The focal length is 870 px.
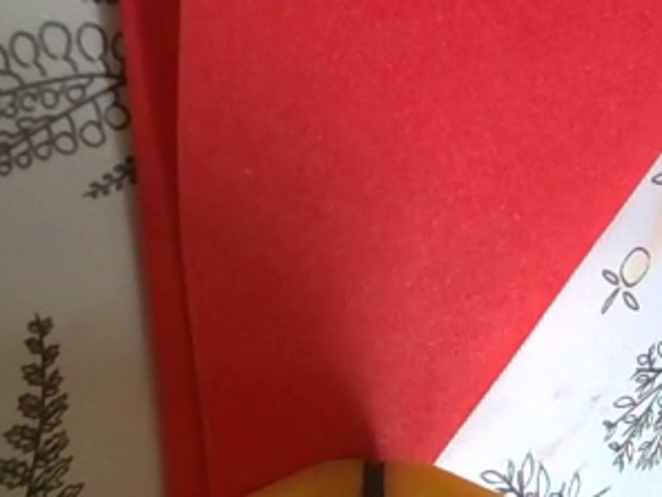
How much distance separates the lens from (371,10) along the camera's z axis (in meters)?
0.074

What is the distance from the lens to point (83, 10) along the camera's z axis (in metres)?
0.062

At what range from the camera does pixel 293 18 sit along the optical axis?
0.231 feet

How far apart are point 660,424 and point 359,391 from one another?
6.5cm

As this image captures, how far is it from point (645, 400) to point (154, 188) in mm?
87

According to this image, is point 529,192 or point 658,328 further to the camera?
point 658,328

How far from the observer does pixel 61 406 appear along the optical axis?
72mm

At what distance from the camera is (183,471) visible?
82 millimetres

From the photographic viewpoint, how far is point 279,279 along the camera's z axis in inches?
3.10

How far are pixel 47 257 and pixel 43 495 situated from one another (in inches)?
0.84

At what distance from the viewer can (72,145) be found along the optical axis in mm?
65

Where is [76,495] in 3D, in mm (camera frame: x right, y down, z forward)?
(-22, 21, 76)

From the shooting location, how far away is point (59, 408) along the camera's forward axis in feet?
0.237

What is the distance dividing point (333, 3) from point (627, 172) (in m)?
0.050

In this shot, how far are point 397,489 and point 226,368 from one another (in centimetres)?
2.1

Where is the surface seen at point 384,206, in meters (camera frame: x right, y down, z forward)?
(0.005, -0.004, 0.083)

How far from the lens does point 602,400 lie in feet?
0.395

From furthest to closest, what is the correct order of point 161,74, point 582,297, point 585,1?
point 582,297 → point 585,1 → point 161,74

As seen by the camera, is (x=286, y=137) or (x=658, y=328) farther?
(x=658, y=328)

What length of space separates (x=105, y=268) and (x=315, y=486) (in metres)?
0.031

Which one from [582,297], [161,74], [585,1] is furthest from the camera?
[582,297]

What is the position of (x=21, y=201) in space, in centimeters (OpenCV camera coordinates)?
(-2.3, -0.4, 6.5)
